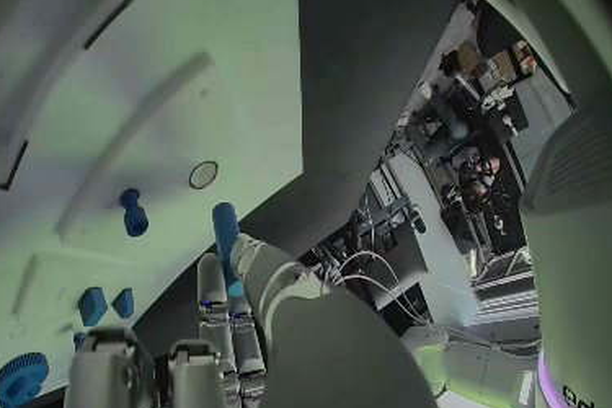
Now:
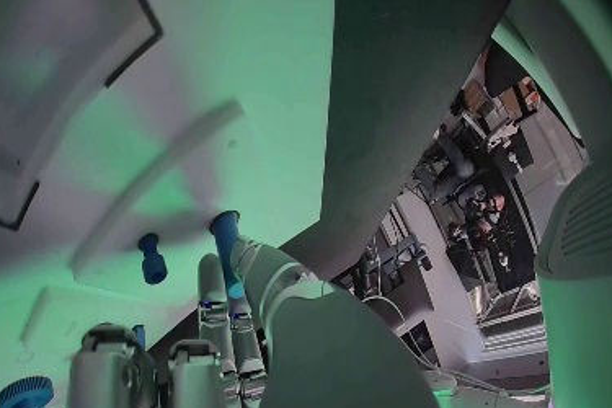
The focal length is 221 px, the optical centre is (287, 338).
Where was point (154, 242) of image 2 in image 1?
[135, 197]
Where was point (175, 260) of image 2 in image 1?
[156, 213]
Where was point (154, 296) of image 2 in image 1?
[139, 256]
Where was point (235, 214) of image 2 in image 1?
[214, 165]
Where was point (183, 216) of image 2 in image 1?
[162, 169]
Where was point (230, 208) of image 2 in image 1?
[208, 158]
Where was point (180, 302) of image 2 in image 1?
[165, 263]
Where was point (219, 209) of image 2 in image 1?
[197, 161]
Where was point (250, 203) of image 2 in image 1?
[227, 153]
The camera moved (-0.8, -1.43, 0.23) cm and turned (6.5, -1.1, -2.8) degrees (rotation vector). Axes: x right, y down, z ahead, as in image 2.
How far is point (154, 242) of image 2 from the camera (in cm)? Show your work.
Match in image 1: (135, 197)
Lens distortion: too large to triangulate
Depth by eye ≈ 10.0 cm
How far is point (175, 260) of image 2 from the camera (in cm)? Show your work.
Match in image 1: (156, 213)
Lens distortion: too large to triangulate
Depth by eye ≈ 13.4 cm
